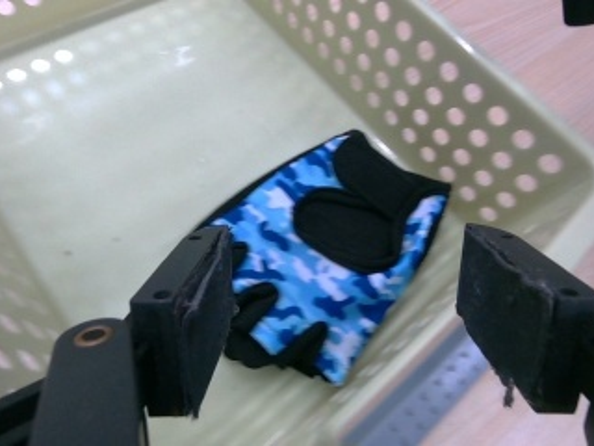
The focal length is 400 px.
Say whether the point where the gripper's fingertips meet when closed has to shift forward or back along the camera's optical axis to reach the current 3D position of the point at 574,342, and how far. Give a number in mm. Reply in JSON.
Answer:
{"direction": "back", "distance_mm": 48}

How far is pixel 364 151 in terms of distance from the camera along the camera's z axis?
0.200 meters

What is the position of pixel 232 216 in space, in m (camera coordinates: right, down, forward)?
(-0.030, -0.003, 0.192)

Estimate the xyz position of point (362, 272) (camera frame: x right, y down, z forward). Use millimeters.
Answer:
(30, 22, 182)

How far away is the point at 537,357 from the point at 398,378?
0.200 ft

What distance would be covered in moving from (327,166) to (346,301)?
69mm

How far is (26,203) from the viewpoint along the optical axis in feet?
0.675

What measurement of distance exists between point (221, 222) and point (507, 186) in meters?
0.138

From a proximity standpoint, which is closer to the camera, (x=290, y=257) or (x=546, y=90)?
(x=290, y=257)

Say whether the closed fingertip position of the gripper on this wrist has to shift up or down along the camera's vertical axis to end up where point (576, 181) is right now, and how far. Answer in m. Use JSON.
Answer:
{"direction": "up", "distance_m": 0.025}

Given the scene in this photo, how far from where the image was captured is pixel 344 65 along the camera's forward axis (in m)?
0.240

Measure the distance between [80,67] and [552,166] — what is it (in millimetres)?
259

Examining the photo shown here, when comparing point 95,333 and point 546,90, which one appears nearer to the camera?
point 95,333

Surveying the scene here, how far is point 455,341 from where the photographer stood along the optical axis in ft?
0.395

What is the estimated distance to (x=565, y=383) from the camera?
6.7cm

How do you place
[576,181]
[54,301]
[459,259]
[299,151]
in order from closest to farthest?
[576,181] → [54,301] → [459,259] → [299,151]

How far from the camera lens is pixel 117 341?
0.214 ft

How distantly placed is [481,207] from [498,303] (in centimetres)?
14.4

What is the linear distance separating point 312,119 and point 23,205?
0.525 ft

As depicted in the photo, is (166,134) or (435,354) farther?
(166,134)

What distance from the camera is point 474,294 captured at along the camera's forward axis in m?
0.089

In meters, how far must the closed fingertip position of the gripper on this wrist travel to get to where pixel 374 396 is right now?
0.046

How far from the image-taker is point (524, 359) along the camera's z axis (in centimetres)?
7.1

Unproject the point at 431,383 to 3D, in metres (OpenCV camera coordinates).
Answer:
(0.038, 0.045, 0.110)

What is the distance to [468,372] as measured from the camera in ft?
0.368

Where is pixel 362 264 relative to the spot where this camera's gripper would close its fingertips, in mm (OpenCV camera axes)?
(15, 11, 70)

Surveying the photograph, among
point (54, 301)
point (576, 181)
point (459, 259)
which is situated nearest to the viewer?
point (576, 181)
